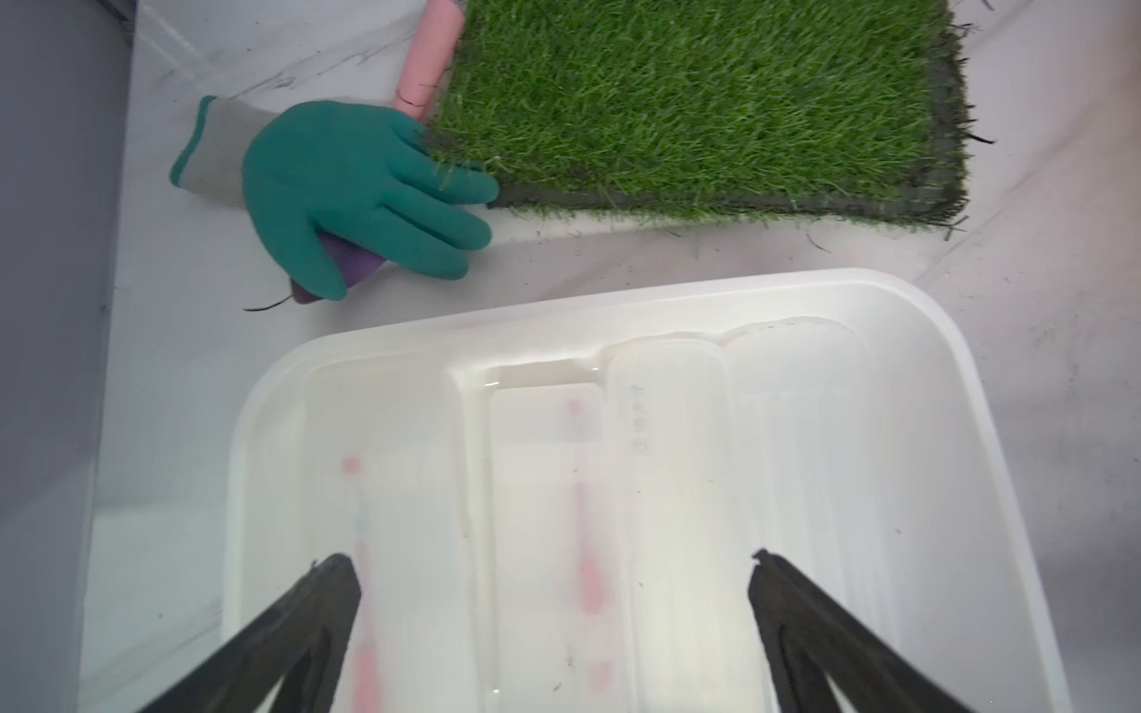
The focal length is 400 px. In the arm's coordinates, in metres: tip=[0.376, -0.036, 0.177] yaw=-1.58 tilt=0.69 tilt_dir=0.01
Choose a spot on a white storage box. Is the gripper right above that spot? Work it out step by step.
White storage box: at (548, 464)
Spot straight below the gripper: (566, 503)
Error right in the picture: about -0.010 m
Error up in the picture: about 0.020 m
Picture right, in the arm's axes = (cos(yaw), sin(yaw)) = (cos(-1.58), sin(-1.58)) = (-0.009, -1.000)
Picture up, in the arm's axes = (-sin(yaw), cos(yaw)) = (1.000, -0.009)
Move = error right * picture right + error up * picture up = -0.010 * (-0.009, -1.000) + 0.020 * (1.000, -0.009) = (0.020, 0.010) m
New position = tip + move = (0.376, -0.036) + (0.020, 0.010) = (0.396, -0.026) m
Length of the move = sqrt(0.020^2 + 0.010^2) = 0.022 m
Lined up (within 0.02 m)? 0.022 >= 0.02, so no
